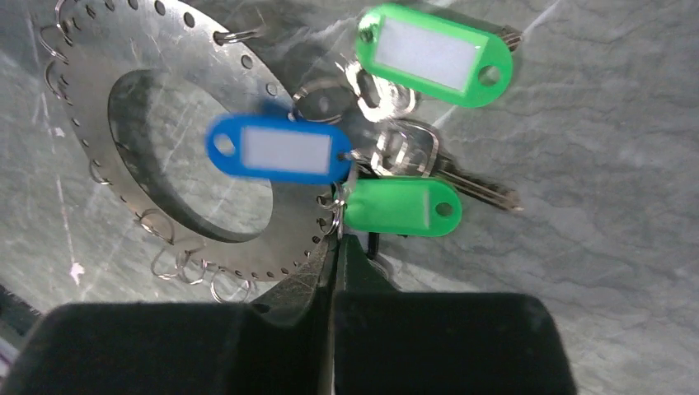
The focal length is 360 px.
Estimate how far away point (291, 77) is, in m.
0.13
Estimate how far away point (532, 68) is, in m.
0.10
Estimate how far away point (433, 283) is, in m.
0.15
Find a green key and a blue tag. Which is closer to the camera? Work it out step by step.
Green key: pixel (448, 59), depth ≈ 10.4 cm
Blue tag: pixel (280, 150), depth ≈ 12.5 cm
Depths: 10.4 < 12.5
Answer: green key
